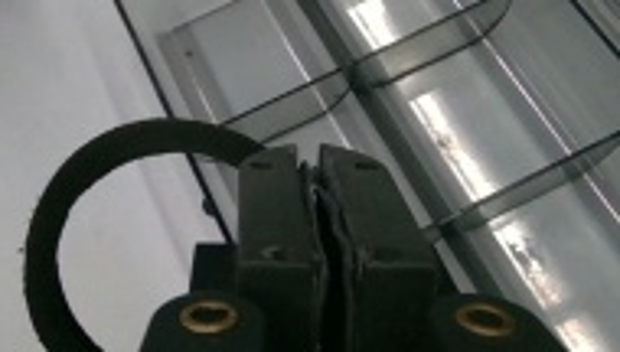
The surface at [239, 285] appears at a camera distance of 7.6 cm.
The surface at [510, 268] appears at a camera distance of 23.0 cm.
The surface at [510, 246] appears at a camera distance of 23.2 cm.
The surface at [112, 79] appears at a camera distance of 26.4 cm.
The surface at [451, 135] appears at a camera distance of 24.6 cm.
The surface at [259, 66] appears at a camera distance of 26.2 cm.
